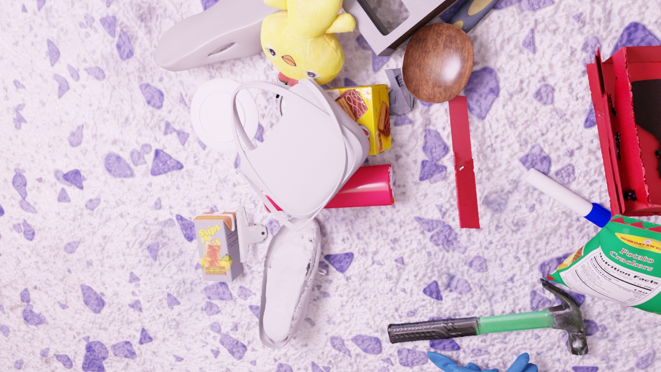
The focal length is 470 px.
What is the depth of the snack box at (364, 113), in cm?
75.1
